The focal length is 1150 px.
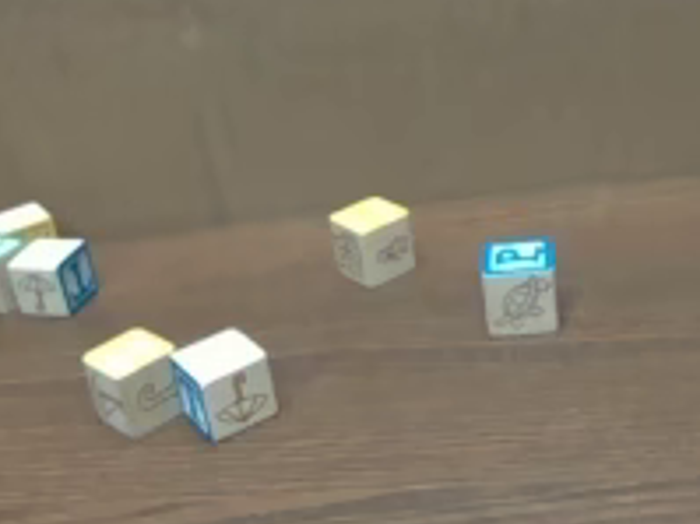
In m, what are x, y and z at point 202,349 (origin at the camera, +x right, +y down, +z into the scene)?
(-0.060, 0.036, 0.460)

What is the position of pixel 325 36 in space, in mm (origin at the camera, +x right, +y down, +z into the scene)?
(-14, -119, 604)

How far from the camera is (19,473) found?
1.499ft

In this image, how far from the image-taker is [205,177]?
2.131 ft

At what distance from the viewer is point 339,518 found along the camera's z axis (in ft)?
1.318

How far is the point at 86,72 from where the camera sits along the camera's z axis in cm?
62.8

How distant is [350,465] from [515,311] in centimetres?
11.0

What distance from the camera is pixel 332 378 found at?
48.6cm

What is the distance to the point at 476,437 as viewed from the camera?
0.431m

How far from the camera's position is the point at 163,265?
2.011 ft

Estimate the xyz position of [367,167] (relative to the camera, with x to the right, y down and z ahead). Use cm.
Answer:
(0.9, -5.2, 63.5)

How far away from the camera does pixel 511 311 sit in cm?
49.1

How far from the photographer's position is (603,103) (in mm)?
605

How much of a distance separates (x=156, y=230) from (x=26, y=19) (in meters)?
0.140
